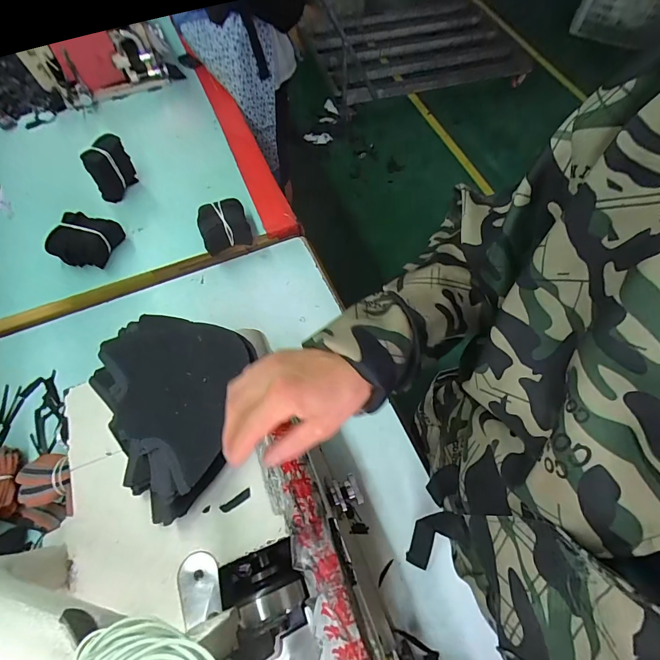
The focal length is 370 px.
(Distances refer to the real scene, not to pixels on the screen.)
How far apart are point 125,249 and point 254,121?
44.6cm

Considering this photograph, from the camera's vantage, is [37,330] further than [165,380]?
Yes

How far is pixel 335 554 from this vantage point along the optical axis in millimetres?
335

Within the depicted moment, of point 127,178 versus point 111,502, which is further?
point 127,178

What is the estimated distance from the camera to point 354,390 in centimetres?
29.2

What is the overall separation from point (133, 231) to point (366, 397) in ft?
1.89

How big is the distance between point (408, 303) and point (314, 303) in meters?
0.31

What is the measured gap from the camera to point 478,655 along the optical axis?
40.1 cm

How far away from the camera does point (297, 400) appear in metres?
0.27

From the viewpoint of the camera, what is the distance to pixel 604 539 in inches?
7.66

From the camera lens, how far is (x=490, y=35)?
1.98 m

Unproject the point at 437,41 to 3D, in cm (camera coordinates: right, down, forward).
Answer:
(55.7, -149.6, 193.5)

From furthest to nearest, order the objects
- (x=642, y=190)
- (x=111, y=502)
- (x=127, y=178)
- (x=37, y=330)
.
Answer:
1. (x=127, y=178)
2. (x=37, y=330)
3. (x=111, y=502)
4. (x=642, y=190)

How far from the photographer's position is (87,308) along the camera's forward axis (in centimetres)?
61.1

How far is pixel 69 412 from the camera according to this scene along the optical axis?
15.25 inches

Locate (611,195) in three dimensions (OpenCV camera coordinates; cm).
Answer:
(16.1, -7.7, 21.4)

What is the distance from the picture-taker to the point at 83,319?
0.60 m

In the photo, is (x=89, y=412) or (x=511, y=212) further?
(x=89, y=412)

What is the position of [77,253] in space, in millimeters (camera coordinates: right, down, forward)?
(-413, -126, 610)

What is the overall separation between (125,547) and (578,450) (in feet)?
1.21

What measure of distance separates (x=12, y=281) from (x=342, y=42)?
63.76 inches

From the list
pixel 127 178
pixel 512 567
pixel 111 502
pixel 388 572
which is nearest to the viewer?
pixel 512 567
